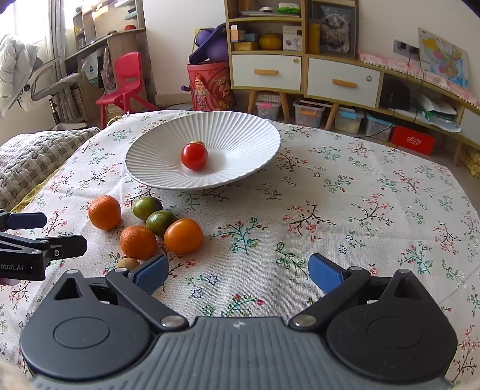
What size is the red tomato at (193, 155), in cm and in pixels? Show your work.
Actual size: about 3.9 cm
Edge pixels: (189, 169), (199, 141)
Size in pixels = sqrt((199 - 189)^2 + (169 - 141)^2) = 30 px
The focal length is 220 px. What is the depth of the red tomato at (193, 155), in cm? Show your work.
Depth = focal length * actual size / size in pixels = 220 * 3.9 / 30 = 28.6 cm
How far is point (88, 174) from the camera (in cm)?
31.3
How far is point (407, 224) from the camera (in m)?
0.21
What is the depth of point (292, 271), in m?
0.18
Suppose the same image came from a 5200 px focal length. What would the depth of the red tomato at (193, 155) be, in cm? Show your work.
Depth = focal length * actual size / size in pixels = 5200 * 3.9 / 30 = 676.0 cm
